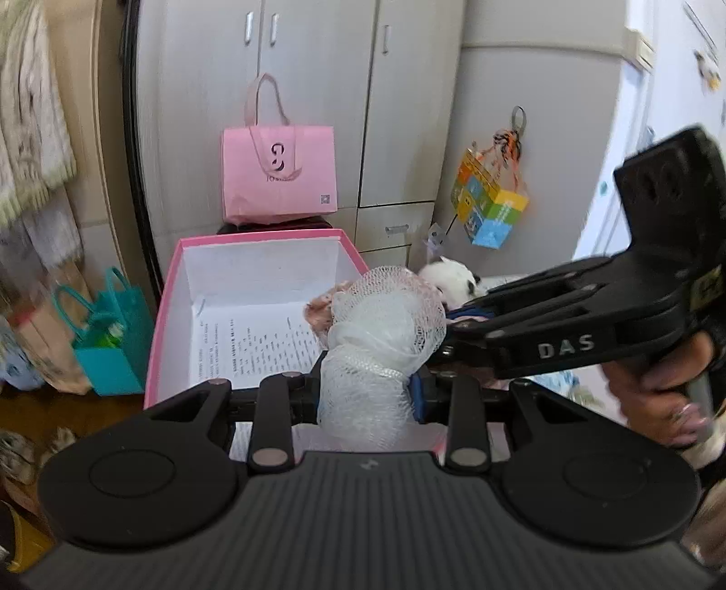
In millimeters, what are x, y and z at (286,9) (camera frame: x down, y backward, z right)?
(-749, -696, -221)

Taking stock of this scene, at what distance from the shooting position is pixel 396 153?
3.662 feet

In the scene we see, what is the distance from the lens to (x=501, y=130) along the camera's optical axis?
2.893 feet

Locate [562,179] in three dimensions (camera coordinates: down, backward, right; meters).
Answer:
(-0.263, -0.756, 0.514)

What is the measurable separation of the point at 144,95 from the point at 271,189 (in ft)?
1.530

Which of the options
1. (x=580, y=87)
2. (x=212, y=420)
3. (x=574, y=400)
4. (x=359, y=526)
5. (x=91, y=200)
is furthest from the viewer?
(x=91, y=200)

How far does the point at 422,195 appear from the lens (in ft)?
4.162

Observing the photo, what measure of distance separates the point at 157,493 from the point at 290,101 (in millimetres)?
1008

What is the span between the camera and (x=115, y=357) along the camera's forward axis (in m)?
0.674

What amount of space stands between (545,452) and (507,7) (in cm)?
123.0

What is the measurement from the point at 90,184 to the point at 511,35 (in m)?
1.413

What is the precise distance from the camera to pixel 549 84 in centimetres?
71.6

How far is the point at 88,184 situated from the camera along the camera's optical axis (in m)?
0.773

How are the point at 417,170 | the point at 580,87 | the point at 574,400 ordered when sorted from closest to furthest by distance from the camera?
the point at 574,400 < the point at 580,87 < the point at 417,170

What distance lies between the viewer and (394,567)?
0.112ft

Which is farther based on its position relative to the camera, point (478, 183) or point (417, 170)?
point (417, 170)

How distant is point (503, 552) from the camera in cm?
3.5

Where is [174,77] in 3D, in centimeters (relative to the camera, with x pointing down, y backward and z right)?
(-54.0, -67.3, -51.3)

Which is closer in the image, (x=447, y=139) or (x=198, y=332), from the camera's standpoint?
(x=198, y=332)

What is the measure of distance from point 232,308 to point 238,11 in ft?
2.649

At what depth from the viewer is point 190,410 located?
79mm

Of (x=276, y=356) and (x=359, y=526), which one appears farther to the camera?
(x=276, y=356)

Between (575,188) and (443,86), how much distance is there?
611 mm
